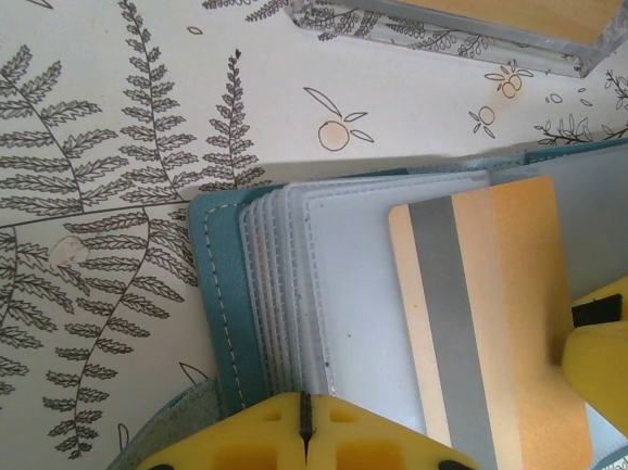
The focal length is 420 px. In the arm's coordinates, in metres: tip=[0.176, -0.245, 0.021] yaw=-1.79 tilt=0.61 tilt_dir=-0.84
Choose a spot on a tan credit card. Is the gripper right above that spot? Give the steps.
Tan credit card: at (489, 326)
Going straight down, the gripper lands at: (288, 403)
Error right in the image ~ 0.049 m
Error up in the image ~ 0.017 m
Image right, in the arm's axes = (cos(yaw), sin(yaw)) = (cos(-1.79), sin(-1.79)) = (-0.217, -0.976)
Image up, in the arm's axes = (-sin(yaw), cos(yaw)) = (0.976, -0.217)
Move = error right * image right + error up * image up = 0.049 * (-0.217, -0.976) + 0.017 * (0.976, -0.217) = (0.006, -0.052) m
New position = tip + move = (0.176, -0.245) + (0.006, -0.052) = (0.182, -0.297) m
Distance to move = sqrt(0.006**2 + (-0.052)**2) = 0.052 m
Lined up (within 0.02 m)? 0.052 >= 0.02, so no
